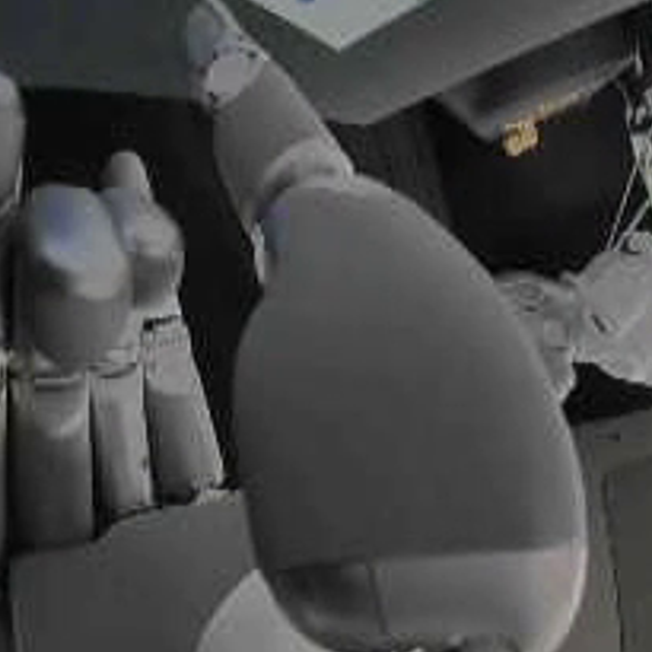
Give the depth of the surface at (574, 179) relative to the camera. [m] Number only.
2.513
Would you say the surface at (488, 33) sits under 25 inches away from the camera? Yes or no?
Yes
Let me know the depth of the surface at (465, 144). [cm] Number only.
263.3
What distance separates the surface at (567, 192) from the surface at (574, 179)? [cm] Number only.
7.7
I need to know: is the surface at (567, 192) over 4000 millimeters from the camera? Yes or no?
No
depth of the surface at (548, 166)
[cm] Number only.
254.2
